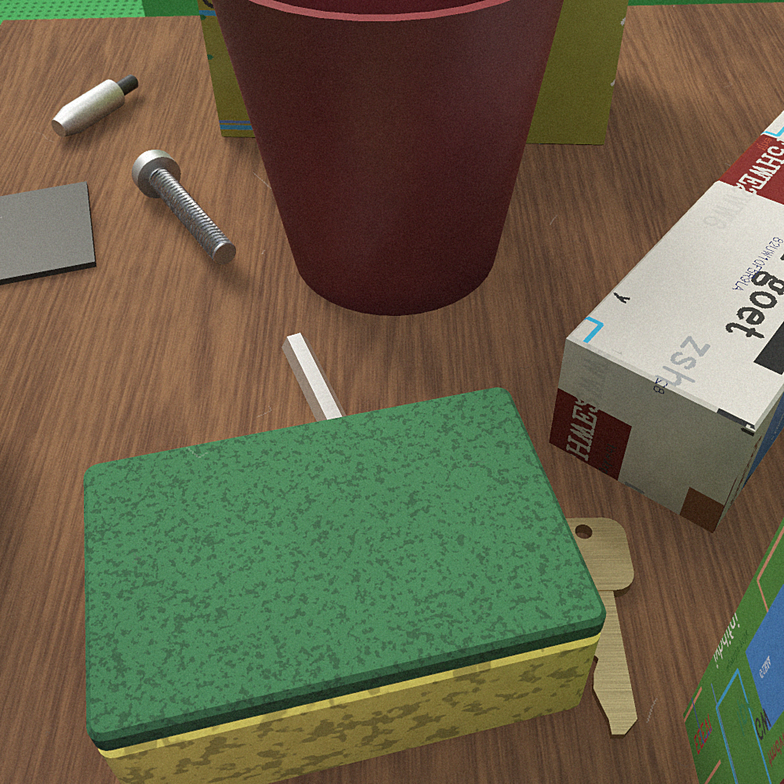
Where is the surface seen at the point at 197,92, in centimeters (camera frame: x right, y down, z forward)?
(-7.6, -11.7, 35.7)

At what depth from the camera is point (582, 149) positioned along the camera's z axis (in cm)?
32.5

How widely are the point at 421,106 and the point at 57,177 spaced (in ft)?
0.550

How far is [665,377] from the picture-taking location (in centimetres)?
19.7

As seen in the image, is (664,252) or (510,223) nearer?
(664,252)

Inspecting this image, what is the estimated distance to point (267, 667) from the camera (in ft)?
0.508

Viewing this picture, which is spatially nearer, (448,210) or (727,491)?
(727,491)

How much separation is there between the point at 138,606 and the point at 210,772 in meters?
0.033

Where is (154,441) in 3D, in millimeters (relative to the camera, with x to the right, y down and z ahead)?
(-62, 13, 238)

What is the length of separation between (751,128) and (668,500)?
0.585 ft

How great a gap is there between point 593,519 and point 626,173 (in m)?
0.148

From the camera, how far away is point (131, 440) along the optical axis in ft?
0.782

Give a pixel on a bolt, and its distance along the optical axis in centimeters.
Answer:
[166,186], 29.6 centimeters

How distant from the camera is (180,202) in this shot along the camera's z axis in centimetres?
29.0

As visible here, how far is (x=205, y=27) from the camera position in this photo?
304 mm

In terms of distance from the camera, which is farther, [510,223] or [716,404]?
[510,223]

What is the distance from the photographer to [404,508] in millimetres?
176

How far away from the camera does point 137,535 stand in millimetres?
174
